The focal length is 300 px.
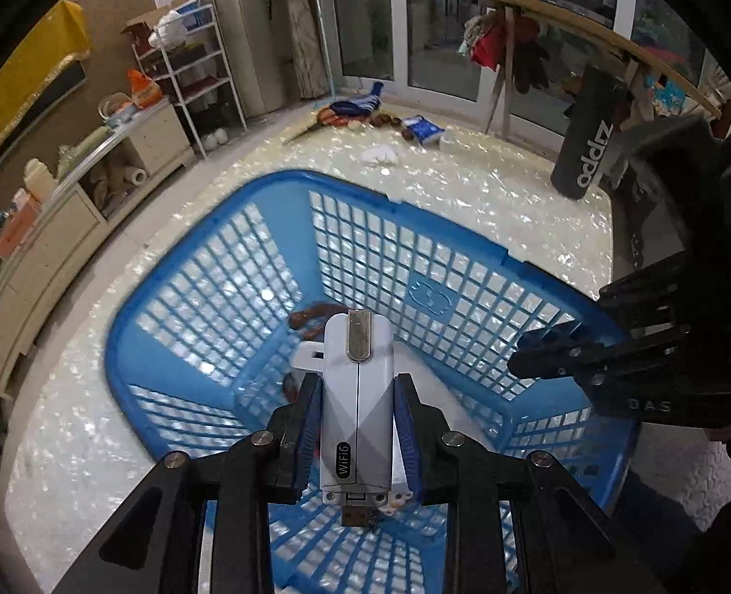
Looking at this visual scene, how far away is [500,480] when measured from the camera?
2.43 inches

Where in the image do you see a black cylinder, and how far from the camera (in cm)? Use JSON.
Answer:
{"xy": [591, 145], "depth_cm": 27.7}

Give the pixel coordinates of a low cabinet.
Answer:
(53,227)

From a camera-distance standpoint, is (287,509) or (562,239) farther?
(562,239)

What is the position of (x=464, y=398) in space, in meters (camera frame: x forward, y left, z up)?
(0.229, -0.083, -0.084)

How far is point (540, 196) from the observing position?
0.365m

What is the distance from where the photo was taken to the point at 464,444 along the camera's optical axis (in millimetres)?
73

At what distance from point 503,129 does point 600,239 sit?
804 mm

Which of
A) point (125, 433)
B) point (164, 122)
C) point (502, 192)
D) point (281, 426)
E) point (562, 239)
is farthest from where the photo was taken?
point (164, 122)

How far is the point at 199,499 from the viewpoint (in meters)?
0.059

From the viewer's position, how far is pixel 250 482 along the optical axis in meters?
0.058

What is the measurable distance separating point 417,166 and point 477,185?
92 mm

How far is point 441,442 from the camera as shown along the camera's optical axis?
2.96 inches

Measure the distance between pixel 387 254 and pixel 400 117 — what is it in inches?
16.29

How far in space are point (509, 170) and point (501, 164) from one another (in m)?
0.017

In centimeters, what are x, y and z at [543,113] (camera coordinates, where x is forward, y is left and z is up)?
(116.0, -95.5, 99.7)

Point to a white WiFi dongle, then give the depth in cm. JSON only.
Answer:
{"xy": [358, 411], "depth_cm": 11.2}

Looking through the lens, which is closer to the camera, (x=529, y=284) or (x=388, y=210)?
(x=529, y=284)

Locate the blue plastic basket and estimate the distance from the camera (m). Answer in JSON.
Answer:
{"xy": [417, 256], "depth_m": 0.179}

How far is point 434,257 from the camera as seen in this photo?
0.557 ft

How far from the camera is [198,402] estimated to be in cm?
18.7
